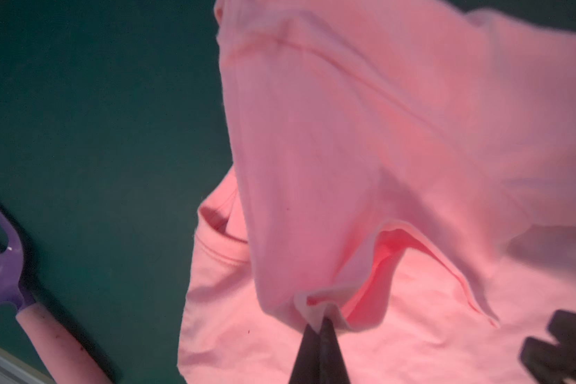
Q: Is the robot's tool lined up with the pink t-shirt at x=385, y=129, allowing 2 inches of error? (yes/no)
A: No.
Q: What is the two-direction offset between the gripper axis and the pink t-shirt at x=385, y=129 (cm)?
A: Move 4.5 centimetres to the right and 4.7 centimetres up.
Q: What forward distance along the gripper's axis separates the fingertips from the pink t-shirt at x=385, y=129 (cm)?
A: About 8.8 centimetres, forward only.
